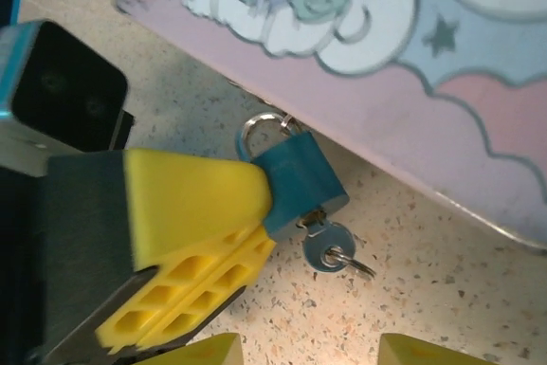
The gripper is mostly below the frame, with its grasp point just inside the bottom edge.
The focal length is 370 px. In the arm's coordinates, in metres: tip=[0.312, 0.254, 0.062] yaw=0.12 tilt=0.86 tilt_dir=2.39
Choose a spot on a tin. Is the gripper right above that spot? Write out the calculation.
Tin: at (455, 107)
Going straight down, the gripper lands at: (396, 328)
Error right in the image ≈ 0.044 m
Error up in the image ≈ 0.045 m
Image right, in the arm's axes = (cos(yaw), sin(yaw)) = (cos(0.12), sin(0.12)) = (0.993, 0.120)
Image up, in the arm's axes = (-sin(yaw), cos(yaw)) = (-0.120, 0.993)
Move = error right * image right + error up * image up = 0.044 * (0.993, 0.120) + 0.045 * (-0.120, 0.993) = (0.038, 0.050) m
New position = tip + move = (0.312, 0.254) + (0.038, 0.050) = (0.350, 0.304) m
Distance to move = sqrt(0.038^2 + 0.050^2) = 0.063 m
Lined up (within 0.02 m)? 0.063 >= 0.02, so no
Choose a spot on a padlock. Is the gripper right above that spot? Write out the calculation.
Padlock: at (300, 185)
Going straight down, the gripper lands at: (396, 328)
Error right in the image ≈ -0.003 m
Error up in the image ≈ 0.044 m
Image right, in the arm's axes = (cos(yaw), sin(yaw)) = (cos(0.12), sin(0.12)) = (0.993, 0.120)
Image up, in the arm's axes = (-sin(yaw), cos(yaw)) = (-0.120, 0.993)
Move = error right * image right + error up * image up = -0.003 * (0.993, 0.120) + 0.044 * (-0.120, 0.993) = (-0.008, 0.043) m
New position = tip + move = (0.312, 0.254) + (-0.008, 0.043) = (0.304, 0.297) m
Distance to move = sqrt((-0.008)^2 + 0.043^2) = 0.044 m
Lined up (within 0.02 m)? 0.044 >= 0.02, so no
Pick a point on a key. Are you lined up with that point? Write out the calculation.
Key: at (327, 246)
Going straight down, the gripper lands at: (396, 328)
Error right in the image ≈ 0.000 m
Error up in the image ≈ 0.027 m
Image right, in the arm's axes = (cos(yaw), sin(yaw)) = (cos(0.12), sin(0.12)) = (0.993, 0.120)
Image up, in the arm's axes = (-sin(yaw), cos(yaw)) = (-0.120, 0.993)
Move = error right * image right + error up * image up = 0.000 * (0.993, 0.120) + 0.027 * (-0.120, 0.993) = (-0.003, 0.027) m
New position = tip + move = (0.312, 0.254) + (-0.003, 0.027) = (0.309, 0.281) m
Distance to move = sqrt((-0.003)^2 + 0.027^2) = 0.027 m
Lined up (within 0.02 m)? 0.027 >= 0.02, so no
